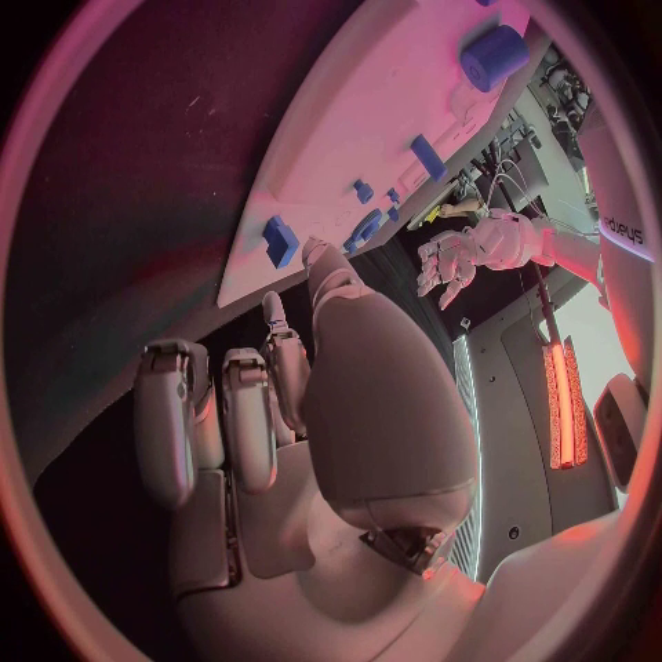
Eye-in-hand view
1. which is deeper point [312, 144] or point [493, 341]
Point [493, 341] is the more distant one.
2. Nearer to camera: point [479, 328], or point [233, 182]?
Point [233, 182], by the look of it.
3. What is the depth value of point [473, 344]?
Roughly 2109 mm.
